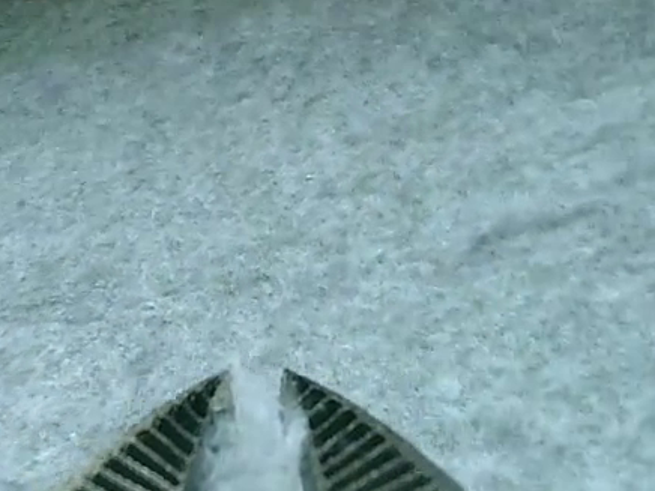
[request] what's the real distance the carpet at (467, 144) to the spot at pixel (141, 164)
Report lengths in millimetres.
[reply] 120 millimeters.
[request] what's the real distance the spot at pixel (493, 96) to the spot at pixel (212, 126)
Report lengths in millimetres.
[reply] 102 millimeters.
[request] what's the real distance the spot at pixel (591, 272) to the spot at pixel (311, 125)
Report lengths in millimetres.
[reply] 108 millimeters.
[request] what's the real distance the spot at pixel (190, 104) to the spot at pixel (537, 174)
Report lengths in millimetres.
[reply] 135 millimeters.
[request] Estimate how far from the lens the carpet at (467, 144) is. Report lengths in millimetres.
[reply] 226 millimeters.
